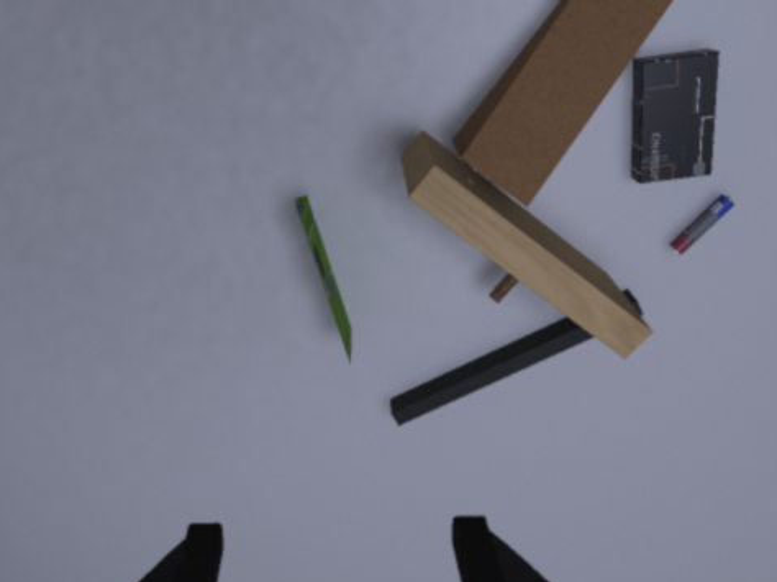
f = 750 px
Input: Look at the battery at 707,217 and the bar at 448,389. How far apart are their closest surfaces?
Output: 0.038 metres
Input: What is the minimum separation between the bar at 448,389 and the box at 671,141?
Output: 0.077 metres
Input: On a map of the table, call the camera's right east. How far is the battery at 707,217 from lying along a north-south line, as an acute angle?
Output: 44°
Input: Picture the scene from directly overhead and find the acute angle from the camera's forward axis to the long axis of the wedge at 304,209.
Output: 11°
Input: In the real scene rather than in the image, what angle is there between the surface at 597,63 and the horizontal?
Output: 15°
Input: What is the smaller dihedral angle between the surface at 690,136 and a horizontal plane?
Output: 0°
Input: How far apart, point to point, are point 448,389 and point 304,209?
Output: 0.162 metres
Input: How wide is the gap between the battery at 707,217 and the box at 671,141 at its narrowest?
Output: 0.021 metres
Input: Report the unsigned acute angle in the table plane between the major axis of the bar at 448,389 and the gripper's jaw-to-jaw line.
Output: 29°
